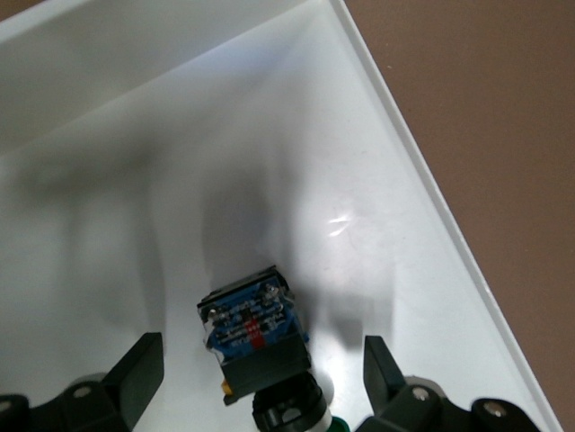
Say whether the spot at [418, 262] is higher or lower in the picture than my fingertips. higher
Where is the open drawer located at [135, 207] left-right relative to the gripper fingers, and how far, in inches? left by 2.3 inches
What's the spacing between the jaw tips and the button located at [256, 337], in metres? around 0.035 metres
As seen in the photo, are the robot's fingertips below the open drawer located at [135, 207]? yes
